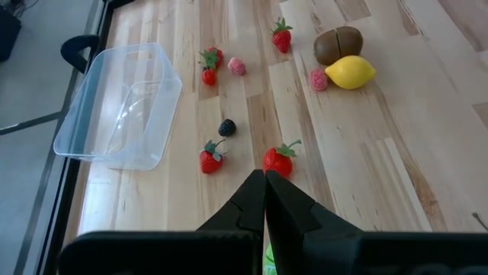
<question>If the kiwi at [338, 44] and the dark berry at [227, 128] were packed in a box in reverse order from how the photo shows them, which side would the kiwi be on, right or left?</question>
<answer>Left</answer>
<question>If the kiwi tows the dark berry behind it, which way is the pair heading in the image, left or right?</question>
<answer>Right</answer>
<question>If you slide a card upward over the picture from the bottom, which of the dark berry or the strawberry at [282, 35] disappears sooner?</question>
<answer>The dark berry</answer>
